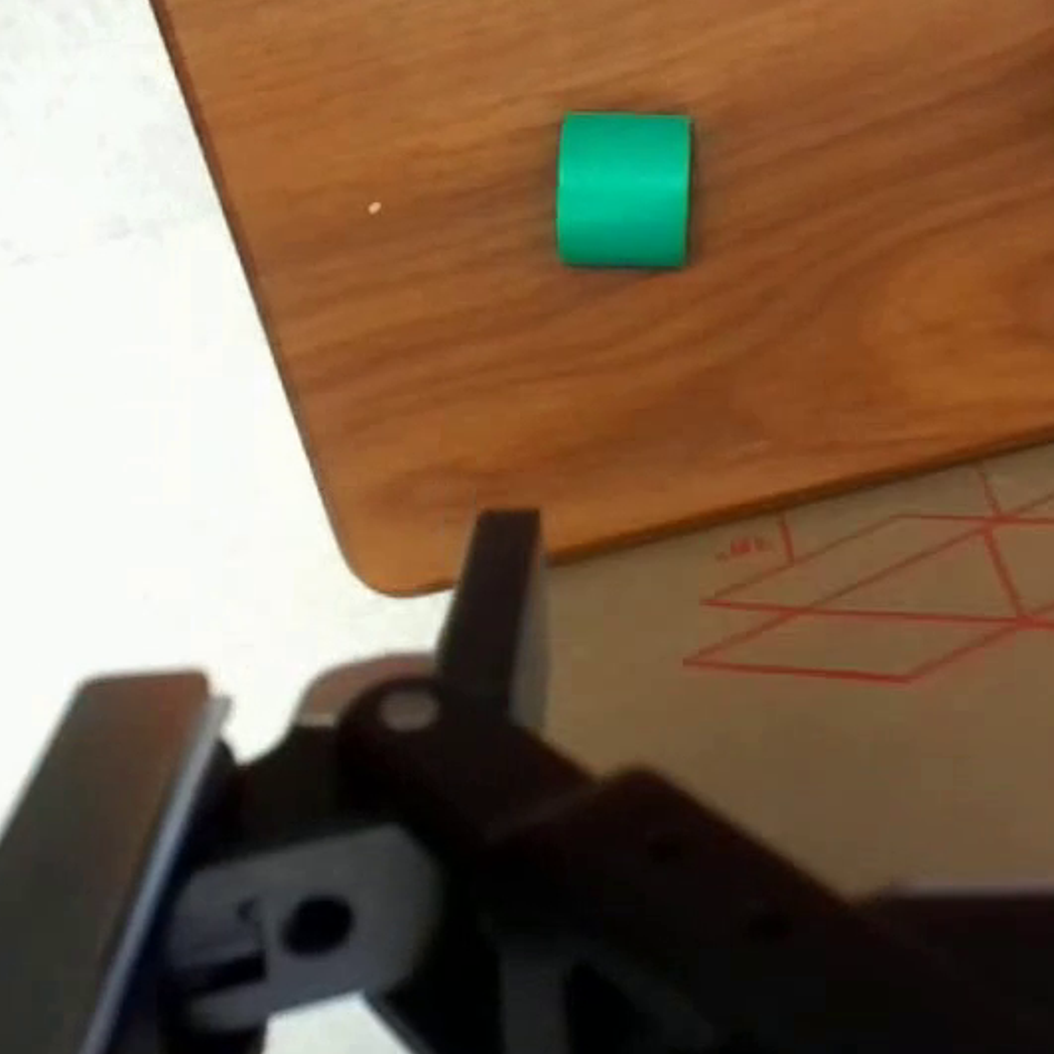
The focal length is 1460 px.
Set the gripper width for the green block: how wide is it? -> Roughly 2.9 cm.
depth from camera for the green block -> Roughly 31.9 cm.
